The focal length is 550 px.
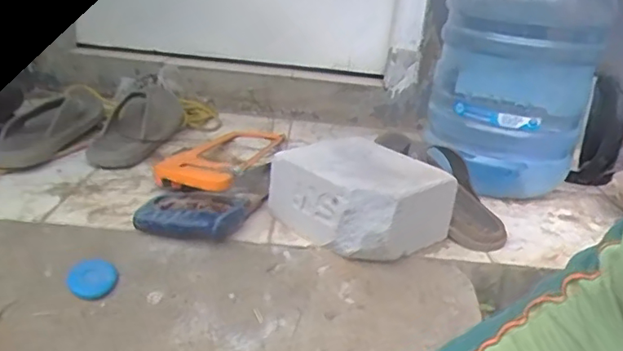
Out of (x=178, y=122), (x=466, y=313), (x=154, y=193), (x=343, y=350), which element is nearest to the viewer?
(x=343, y=350)

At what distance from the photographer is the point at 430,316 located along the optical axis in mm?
659

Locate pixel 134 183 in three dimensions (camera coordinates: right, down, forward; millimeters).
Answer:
(-277, 12, 859)

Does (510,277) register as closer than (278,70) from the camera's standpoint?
Yes

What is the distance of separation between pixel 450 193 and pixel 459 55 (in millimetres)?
295

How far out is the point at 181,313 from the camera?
25.12 inches

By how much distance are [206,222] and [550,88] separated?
1.902ft

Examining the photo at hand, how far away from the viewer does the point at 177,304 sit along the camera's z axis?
2.127 ft

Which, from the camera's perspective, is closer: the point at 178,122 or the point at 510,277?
the point at 510,277

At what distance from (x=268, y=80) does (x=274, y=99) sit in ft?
0.155

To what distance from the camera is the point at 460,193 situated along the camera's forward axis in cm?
79.4

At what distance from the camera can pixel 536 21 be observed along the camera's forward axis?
842 millimetres

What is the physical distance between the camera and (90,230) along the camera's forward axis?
0.712 meters

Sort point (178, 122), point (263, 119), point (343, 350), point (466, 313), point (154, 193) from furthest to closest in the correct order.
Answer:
point (263, 119), point (178, 122), point (154, 193), point (466, 313), point (343, 350)

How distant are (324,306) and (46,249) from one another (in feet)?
1.146

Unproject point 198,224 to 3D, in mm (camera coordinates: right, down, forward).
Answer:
(-143, 62, 697)

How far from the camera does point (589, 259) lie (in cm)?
36.9

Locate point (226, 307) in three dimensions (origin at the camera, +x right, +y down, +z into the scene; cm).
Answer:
(-10.0, 15.5, 64.5)

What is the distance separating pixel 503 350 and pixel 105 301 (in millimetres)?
458

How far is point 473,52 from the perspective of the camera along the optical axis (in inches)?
35.74

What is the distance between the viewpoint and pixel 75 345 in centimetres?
59.4

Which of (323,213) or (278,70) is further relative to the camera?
(278,70)

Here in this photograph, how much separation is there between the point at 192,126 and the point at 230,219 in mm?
455
